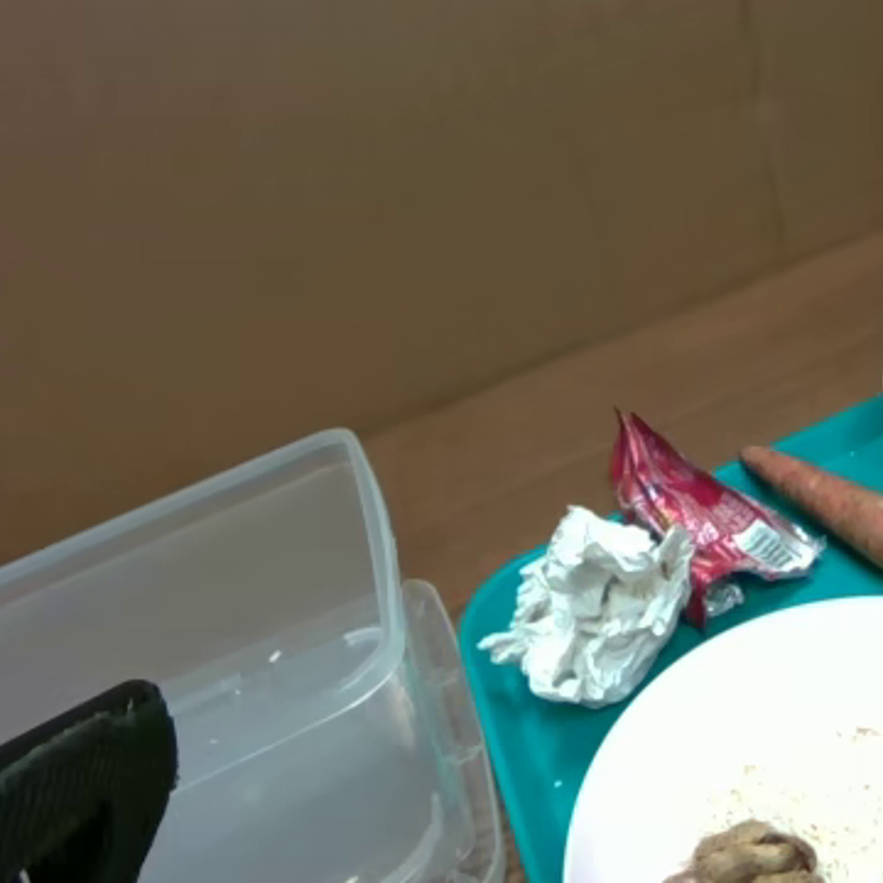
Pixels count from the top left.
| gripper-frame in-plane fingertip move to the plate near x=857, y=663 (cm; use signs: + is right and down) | 10.7, 12.2 |
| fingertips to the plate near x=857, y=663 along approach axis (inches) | 5.9 |
